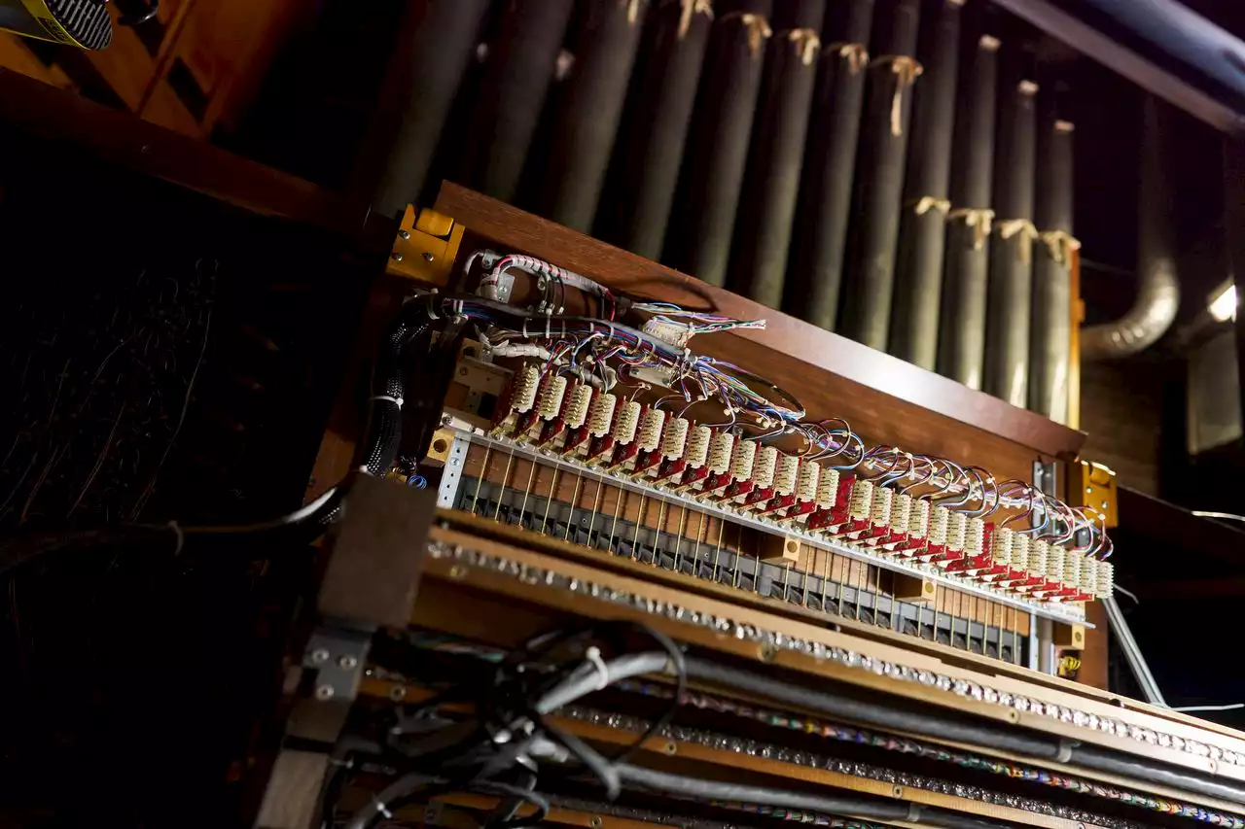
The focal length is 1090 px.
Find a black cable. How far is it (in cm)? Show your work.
Position in the image: (872, 713)
Edge pixels: (686, 665), (1056, 754)
Apparent span = √((1056 − 686)² + (754 − 665)²) = 381 px
Real span ≈ 41.8 cm
Depth = focal length × real span ÷ apparent span = 1090 × 41.8 ÷ 381 = 119.6 cm
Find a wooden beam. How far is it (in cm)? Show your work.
Position in the image: (774, 341)
Edge pixels: (441, 197), (1074, 456)
Apparent span = √((1074 − 441)² + (456 − 197)²) = 684 px
Real span ≈ 107.7 cm
Depth = focal length × real span ÷ apparent span = 1090 × 107.7 ÷ 684 = 171.6 cm
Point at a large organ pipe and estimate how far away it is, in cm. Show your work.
Position in the image: (970, 218)
Edge pixels: (960, 380), (982, 34)
Apparent span = √((982 − 960)² + (380 − 34)²) = 347 px
Real span ≈ 69.2 cm
Depth = focal length × real span ÷ apparent span = 1090 × 69.2 ÷ 347 = 217.4 cm
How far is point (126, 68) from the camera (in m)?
1.580
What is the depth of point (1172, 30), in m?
2.053
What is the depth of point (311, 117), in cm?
201.5
